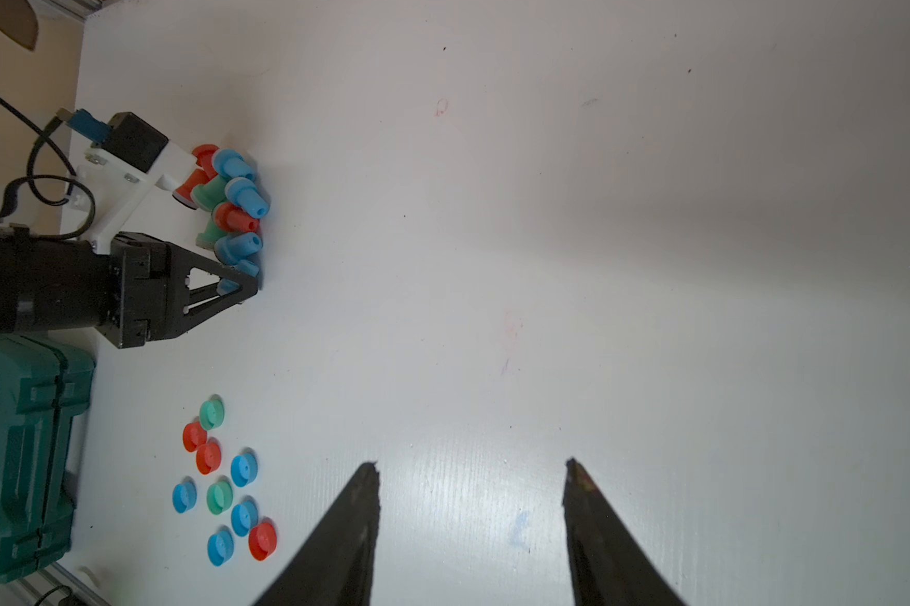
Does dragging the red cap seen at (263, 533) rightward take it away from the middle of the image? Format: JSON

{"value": "no"}

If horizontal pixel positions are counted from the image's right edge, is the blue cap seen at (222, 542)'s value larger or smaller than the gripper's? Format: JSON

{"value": "larger"}

